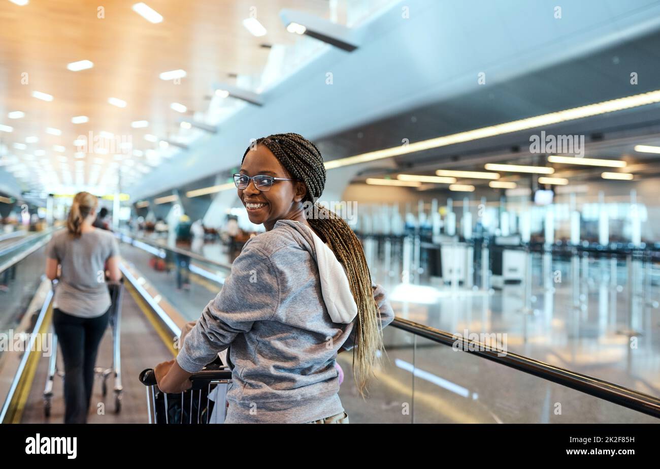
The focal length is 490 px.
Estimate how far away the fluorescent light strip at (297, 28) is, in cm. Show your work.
Endpoints: (287, 26), (306, 30)
Real size ≈ 29.7 cm
Size in the image = √((306 - 287)² + (30 - 26)²) = 19 px
Depth = focal length · real size / size in the image = 490 · 29.7 / 19 = 765.9 cm
